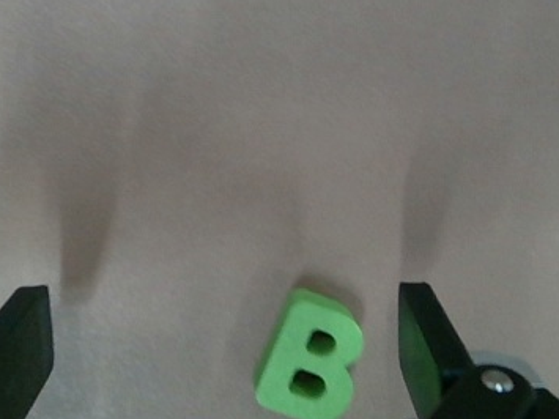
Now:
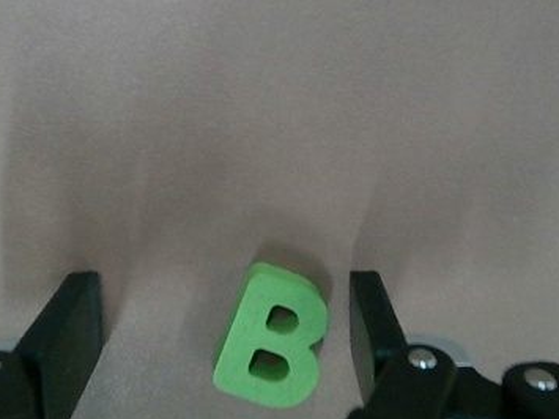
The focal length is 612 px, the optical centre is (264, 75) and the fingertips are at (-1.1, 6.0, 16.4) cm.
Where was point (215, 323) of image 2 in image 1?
[255, 340]
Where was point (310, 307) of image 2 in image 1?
[346, 331]
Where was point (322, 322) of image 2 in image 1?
[357, 344]
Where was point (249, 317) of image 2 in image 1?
[290, 340]
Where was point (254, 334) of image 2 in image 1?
[294, 356]
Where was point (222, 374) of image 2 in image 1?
[265, 391]
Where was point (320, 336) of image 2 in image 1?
[355, 357]
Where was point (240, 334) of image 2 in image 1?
[281, 356]
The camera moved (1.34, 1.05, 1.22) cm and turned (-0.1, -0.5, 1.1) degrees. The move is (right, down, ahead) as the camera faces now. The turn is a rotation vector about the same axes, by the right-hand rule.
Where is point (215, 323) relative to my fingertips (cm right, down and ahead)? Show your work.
Same point in image 1: (255, 340)
Lens distortion: small
With the camera's turn undone = (255, 340) rotated by (0.1, 0.5, -1.1) degrees = (265, 339)
Shift in x = 265 - 215 = 50 px
Pixels from centre = 265 - 264 = 1 px
Depth = (focal length · move right - pixels from centre · move ahead) / shift = (612 · 1.34 - 1 · 1.22) / 50 = (820.08 - 1.22) / 50 = 818.86 / 50 = 16.4 cm
Right of the camera = (x - centre x) · depth / focal length = (215 - 264) · 16.4 / 612 = -1.3 cm
Down from the camera = (y - centre y) · depth / focal length = (323 - 75) · 16.4 / 612 = 6.6 cm
From the fingertips = (right, down, depth) - fingertips = (-1.3, 6.6, 16.4) - (-1.1, 6.0, 16.4) = (-0.2, 0.6, 0.0) cm
Between the fingers? yes
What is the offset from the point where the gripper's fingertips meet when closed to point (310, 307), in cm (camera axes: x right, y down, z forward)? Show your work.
Same point in image 1: (346, 331)
Lens distortion: small
With the camera's turn undone = (346, 331) rotated by (0.1, 0.5, -1.1) degrees = (356, 328)
Shift in x = 356 - 310 = 46 px
Pixels from centre = 356 - 264 = 92 px
Depth = (focal length · move right - pixels from centre · move ahead) / shift = (612 · 1.34 - 92 · 1.22) / 46 = (820.08 - 112.24) / 46 = 707.84 / 46 = 15.4 cm
Right of the camera = (x - centre x) · depth / focal length = (310 - 264) · 15.4 / 612 = 1.2 cm
Down from the camera = (y - centre y) · depth / focal length = (307 - 75) · 15.4 / 612 = 5.8 cm
From the fingertips = (right, down, depth) - fingertips = (1.2, 5.8, 15.4) - (-1.1, 6.0, 16.4) = (2.3, -0.2, -1.0) cm
Between the fingers? maybe
